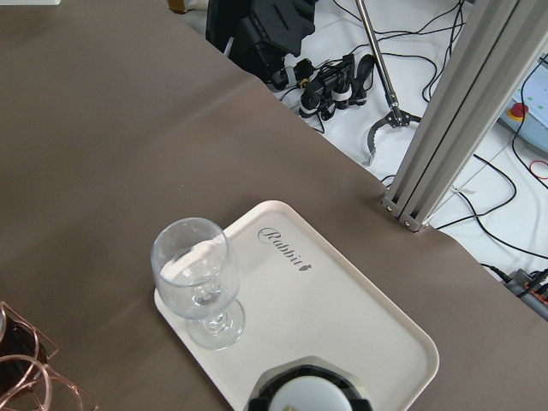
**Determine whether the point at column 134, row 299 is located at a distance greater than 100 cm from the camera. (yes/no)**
No.

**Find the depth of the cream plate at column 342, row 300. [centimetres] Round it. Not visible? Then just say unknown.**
The cream plate at column 342, row 300 is at a depth of 51 cm.

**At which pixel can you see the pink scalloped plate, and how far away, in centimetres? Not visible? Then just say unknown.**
unknown

